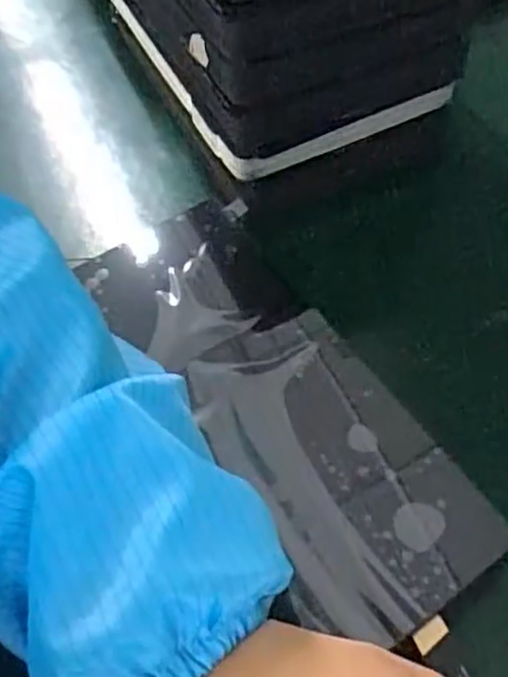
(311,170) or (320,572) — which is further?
(311,170)

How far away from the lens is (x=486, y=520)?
287mm

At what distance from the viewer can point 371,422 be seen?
316 mm

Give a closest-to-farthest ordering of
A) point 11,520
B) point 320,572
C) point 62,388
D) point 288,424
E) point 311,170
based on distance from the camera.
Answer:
point 11,520
point 62,388
point 320,572
point 288,424
point 311,170

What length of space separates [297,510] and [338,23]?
24.5 cm

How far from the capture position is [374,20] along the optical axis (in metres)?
0.35

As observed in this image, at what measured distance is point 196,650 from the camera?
215mm

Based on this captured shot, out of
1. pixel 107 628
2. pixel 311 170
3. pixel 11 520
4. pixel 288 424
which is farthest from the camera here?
pixel 311 170

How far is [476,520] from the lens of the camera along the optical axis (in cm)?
28.7

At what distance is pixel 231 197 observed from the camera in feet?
1.32

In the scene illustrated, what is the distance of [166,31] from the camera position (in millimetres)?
424

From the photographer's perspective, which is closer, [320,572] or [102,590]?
[102,590]

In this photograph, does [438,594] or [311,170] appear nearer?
[438,594]

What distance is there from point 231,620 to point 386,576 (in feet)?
0.27

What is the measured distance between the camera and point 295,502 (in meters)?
0.30

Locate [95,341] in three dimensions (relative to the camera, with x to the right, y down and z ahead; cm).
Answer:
(-6.1, 0.1, 26.6)

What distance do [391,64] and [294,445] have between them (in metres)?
0.23

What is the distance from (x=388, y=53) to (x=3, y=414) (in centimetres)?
28.2

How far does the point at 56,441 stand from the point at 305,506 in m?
0.12

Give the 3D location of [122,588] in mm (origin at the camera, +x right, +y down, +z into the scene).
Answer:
(-39, 74, 211)

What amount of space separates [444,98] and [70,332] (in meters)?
0.29

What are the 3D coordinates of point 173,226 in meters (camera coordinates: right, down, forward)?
(-0.046, -0.066, 0.393)

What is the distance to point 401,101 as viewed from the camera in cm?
40.7
